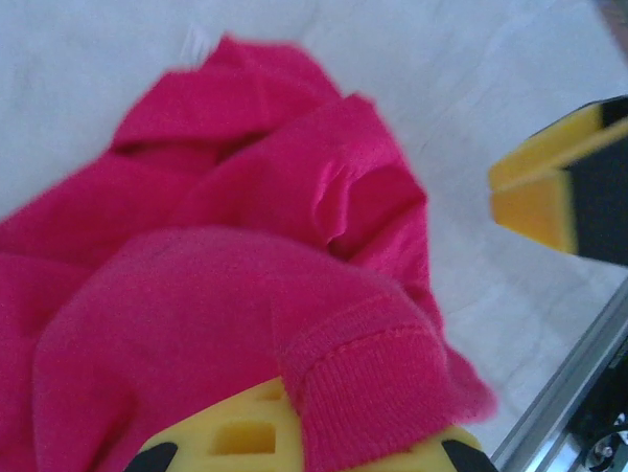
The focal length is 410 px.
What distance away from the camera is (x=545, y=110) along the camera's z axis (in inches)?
16.64

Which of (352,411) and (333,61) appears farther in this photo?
(333,61)

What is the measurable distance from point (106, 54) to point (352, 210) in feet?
0.652

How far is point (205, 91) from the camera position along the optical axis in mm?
254

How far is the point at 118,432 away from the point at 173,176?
0.143m

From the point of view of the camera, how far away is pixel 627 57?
481mm

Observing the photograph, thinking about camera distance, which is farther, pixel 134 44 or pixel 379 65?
pixel 379 65

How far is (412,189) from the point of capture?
28.6 cm

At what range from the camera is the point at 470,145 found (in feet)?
1.251

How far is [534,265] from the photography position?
1.286ft

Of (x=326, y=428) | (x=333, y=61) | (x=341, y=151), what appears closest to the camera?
(x=326, y=428)

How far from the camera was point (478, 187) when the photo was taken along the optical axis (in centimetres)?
37.8

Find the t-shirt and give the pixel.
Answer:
(368, 378)

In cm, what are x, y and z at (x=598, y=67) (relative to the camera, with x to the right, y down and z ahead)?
(31.5, -18.6, 46.0)

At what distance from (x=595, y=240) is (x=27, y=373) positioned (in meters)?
0.263

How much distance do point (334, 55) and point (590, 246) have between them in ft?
0.838

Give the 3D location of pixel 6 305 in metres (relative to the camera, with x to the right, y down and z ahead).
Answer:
(-0.163, 0.037, 0.211)

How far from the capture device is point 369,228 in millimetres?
279
